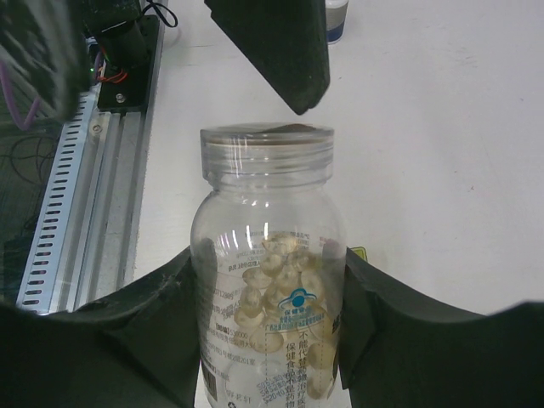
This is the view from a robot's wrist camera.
What's the distance to the surface at (207, 37) from the camera position?
About 53.3 cm
Camera-to-surface at (70, 255) range?
About 38.3 cm
How much more remote from the camera is the surface at (113, 201) than the surface at (276, 184)?
About 32.8 cm
How far is the surface at (182, 232) from the surface at (207, 37)?
About 33.7 cm
i need the depth for the surface at (182, 232)
About 38.9 cm
Need the closer of the surface at (29, 283) and the surface at (285, 17) to the camera.
The surface at (285, 17)
How far would I have to move to get from the surface at (285, 17) to the surface at (29, 283) in a straight line?
About 40.9 cm
how far the surface at (113, 201) from the surface at (276, 184)
About 38.5 cm
